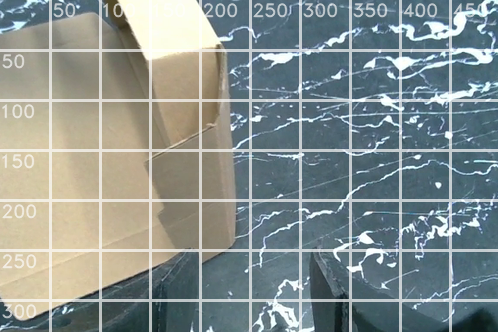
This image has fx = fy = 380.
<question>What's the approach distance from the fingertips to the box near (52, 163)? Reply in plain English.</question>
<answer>The remaining forward travel before the fingers are even with the box near (52, 163) is 11.7cm.</answer>
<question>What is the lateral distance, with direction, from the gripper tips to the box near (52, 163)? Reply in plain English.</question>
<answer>The off-center distance of the box near (52, 163) from the gripper centerline is 14.8cm left.</answer>
